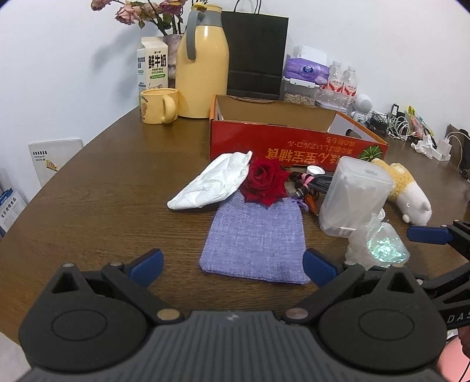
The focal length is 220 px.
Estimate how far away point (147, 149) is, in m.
0.371
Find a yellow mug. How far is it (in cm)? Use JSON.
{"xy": [159, 104], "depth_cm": 45.5}
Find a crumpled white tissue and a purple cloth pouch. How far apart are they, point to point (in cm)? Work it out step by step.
Crumpled white tissue: pixel (211, 185), depth: about 22.7 cm
Purple cloth pouch: pixel (256, 238), depth: about 21.5 cm
Gap across the image: about 6.9 cm
Depth gap = 22.7 - 21.5 = 1.2 cm
Straight-line distance = sqrt(gap across the image^2 + depth gap^2) = sqrt(6.9^2 + 1.2^2) = 7.0 cm
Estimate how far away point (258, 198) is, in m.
0.250
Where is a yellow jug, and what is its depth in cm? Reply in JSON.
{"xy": [203, 68], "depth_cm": 45.6}
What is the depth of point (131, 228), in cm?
21.5
